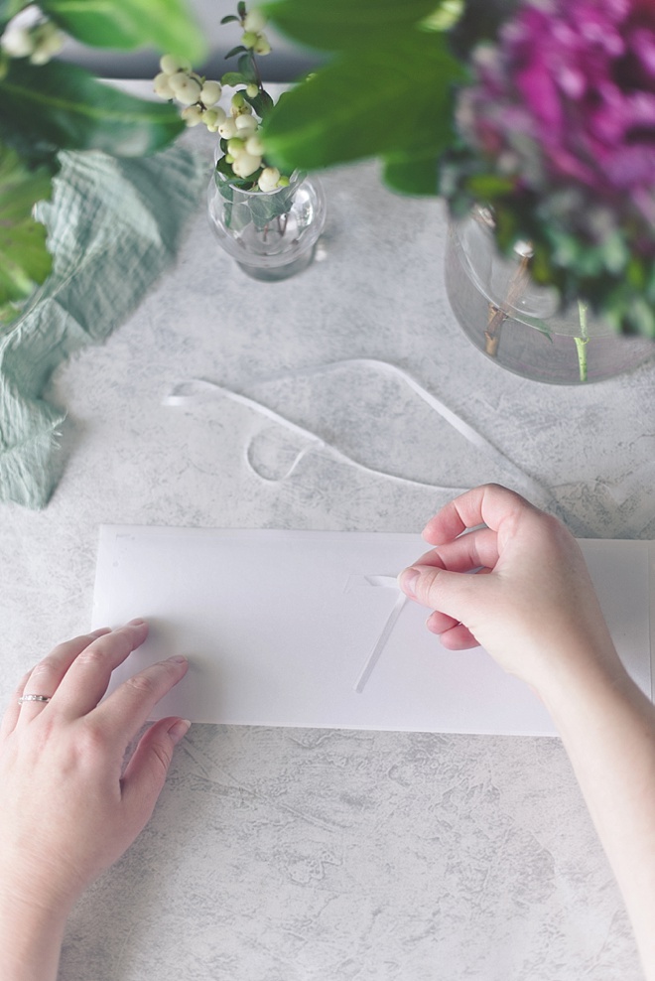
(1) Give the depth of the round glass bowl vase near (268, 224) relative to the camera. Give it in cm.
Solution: 90.5
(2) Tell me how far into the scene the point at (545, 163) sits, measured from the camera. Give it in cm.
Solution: 53.6
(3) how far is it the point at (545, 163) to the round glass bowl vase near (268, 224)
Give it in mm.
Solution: 398
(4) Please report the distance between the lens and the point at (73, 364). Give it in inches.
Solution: 37.5
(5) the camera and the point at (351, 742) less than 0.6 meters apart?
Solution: no
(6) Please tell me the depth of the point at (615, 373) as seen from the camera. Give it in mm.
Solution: 929
